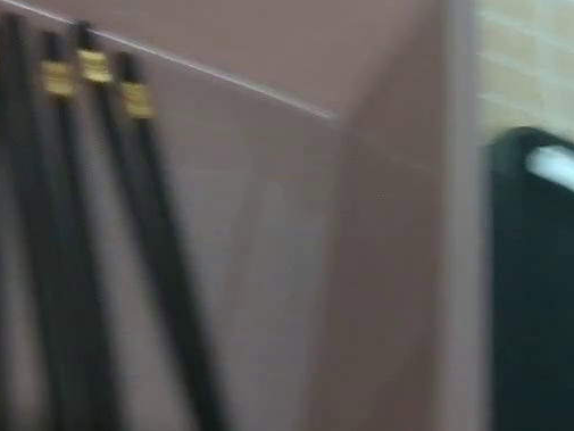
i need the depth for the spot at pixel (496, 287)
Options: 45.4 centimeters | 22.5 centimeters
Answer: 45.4 centimeters
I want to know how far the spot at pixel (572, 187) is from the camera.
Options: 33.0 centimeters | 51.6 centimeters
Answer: 51.6 centimeters
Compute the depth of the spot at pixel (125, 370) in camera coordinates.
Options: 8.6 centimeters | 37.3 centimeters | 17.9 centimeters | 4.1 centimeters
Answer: 37.3 centimeters
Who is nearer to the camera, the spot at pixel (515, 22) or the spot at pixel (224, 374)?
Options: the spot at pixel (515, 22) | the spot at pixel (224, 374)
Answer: the spot at pixel (224, 374)
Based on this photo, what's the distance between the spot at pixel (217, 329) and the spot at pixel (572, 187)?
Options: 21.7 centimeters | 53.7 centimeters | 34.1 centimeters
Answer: 21.7 centimeters
